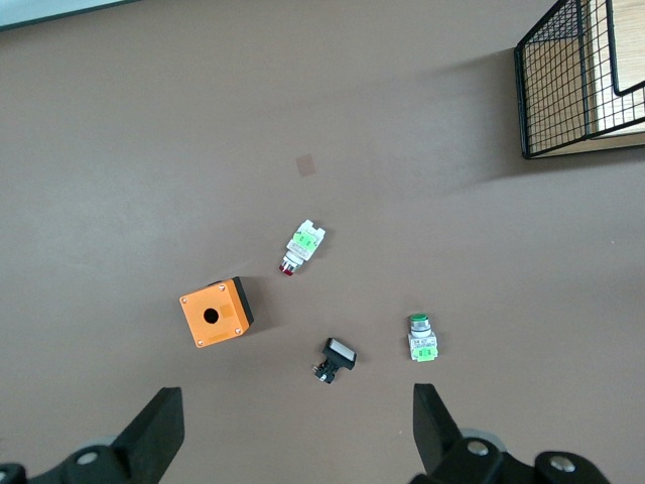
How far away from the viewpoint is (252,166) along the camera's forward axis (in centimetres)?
58.0

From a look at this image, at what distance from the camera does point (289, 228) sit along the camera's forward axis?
584 mm

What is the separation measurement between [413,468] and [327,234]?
1.273 ft

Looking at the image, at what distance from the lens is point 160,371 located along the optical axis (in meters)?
0.619

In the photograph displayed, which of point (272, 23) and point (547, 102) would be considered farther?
point (272, 23)

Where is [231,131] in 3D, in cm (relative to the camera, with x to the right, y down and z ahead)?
(-14.0, -17.0, 57.7)

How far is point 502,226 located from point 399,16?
1.086 ft

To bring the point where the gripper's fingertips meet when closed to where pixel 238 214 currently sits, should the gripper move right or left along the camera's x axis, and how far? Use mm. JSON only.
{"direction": "left", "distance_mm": 121}

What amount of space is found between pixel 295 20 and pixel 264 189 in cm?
24.4

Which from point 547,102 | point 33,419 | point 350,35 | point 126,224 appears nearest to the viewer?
point 547,102

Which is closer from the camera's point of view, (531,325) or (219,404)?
(531,325)

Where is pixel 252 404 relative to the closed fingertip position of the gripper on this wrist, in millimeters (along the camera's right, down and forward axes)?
(-105, 187, 449)

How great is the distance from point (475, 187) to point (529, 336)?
0.769 ft

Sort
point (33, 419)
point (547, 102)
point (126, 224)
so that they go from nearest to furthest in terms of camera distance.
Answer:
1. point (547, 102)
2. point (126, 224)
3. point (33, 419)

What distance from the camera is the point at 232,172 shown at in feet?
1.912

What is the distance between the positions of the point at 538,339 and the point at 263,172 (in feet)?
1.556

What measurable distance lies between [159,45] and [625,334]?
80.2cm

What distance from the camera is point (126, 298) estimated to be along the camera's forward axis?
613 mm

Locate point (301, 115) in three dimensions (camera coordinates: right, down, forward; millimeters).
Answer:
(-35, -191, 568)

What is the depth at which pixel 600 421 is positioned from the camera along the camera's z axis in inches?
22.66

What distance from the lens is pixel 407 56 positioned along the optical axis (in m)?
0.550

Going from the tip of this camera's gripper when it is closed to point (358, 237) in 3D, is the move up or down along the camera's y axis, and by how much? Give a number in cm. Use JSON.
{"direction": "up", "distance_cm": 7.5}

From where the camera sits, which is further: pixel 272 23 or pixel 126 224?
pixel 126 224

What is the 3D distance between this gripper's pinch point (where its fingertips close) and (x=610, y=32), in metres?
0.428

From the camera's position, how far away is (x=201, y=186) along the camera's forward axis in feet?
1.929

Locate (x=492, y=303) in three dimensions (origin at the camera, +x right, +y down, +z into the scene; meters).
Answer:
(0.245, 0.083, 0.571)

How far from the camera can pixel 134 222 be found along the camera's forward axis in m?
0.601
